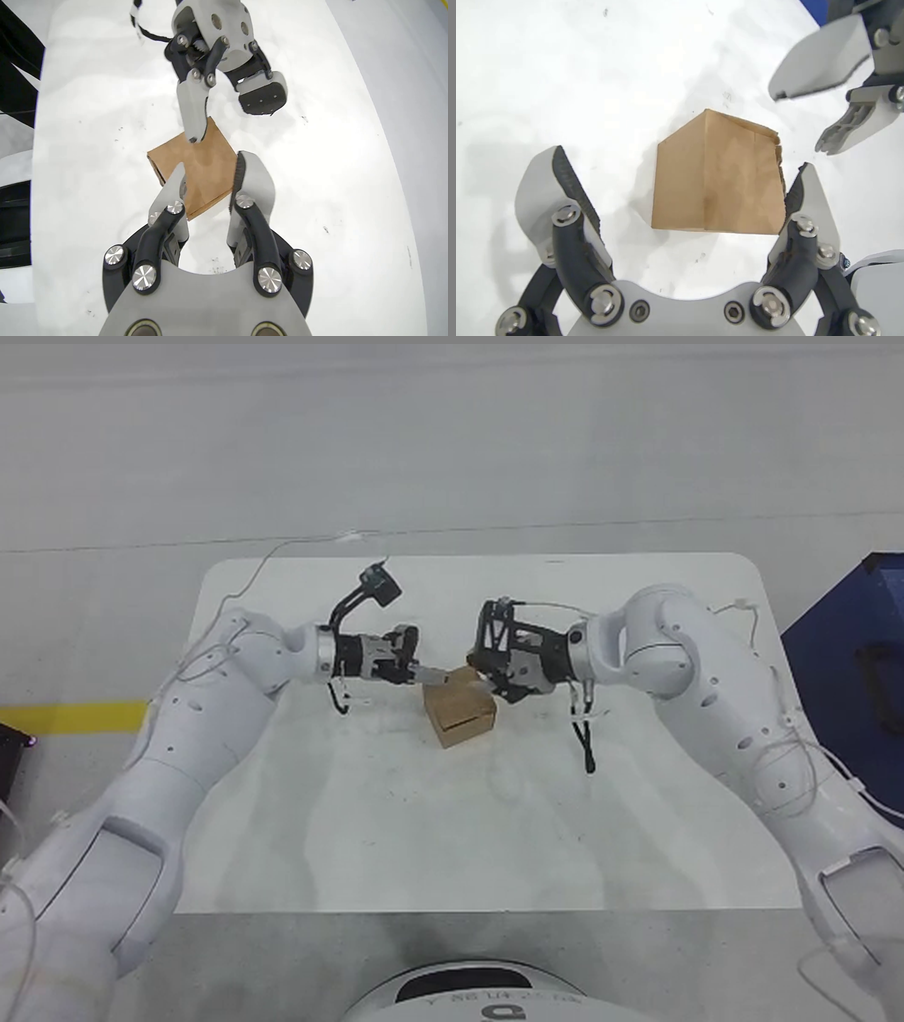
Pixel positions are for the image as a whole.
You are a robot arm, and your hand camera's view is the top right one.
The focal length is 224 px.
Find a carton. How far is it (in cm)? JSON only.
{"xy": [718, 181], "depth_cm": 14.3}
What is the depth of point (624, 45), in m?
0.227
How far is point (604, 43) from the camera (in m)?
0.216
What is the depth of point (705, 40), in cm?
29.5
